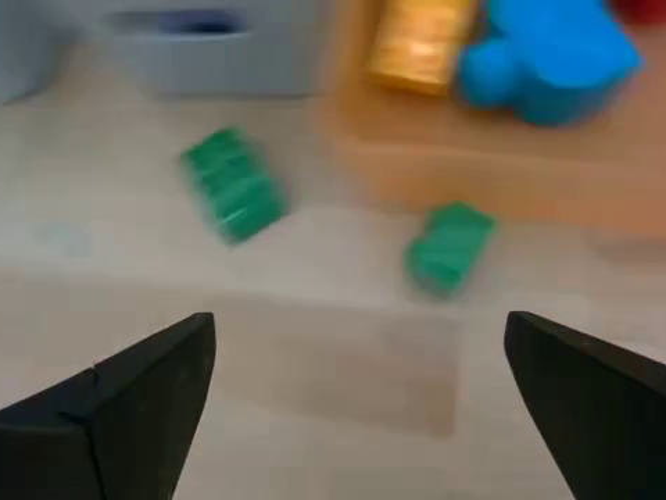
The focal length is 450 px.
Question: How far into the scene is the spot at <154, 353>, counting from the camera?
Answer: approximately 7.9 cm

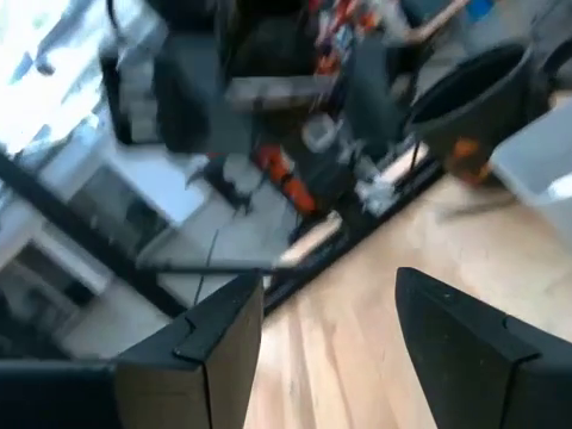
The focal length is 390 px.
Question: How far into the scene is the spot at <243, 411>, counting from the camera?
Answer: approximately 8.3 cm

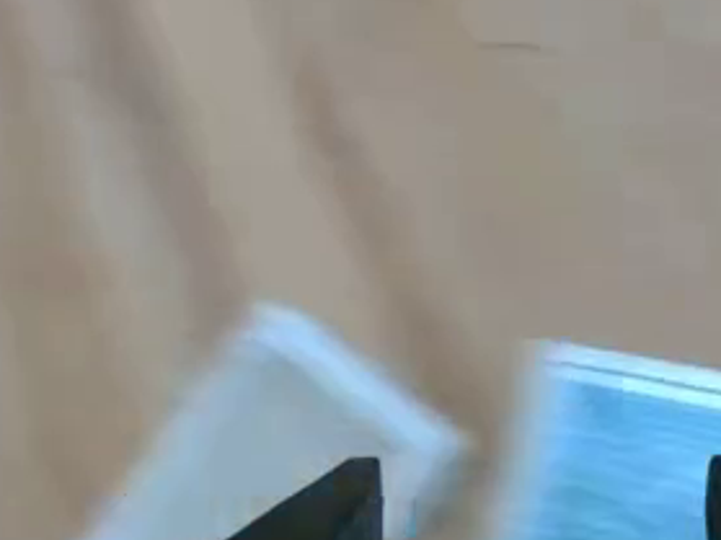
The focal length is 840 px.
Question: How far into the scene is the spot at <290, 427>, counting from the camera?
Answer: approximately 21.0 cm

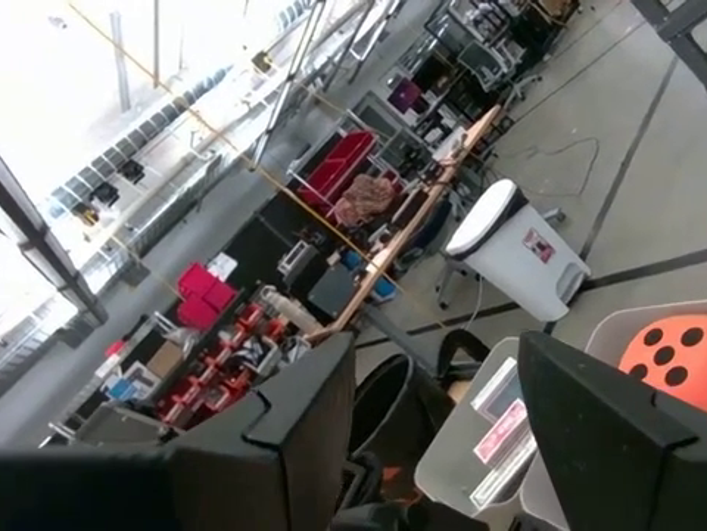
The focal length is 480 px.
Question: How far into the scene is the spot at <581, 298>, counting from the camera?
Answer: approximately 220.6 cm

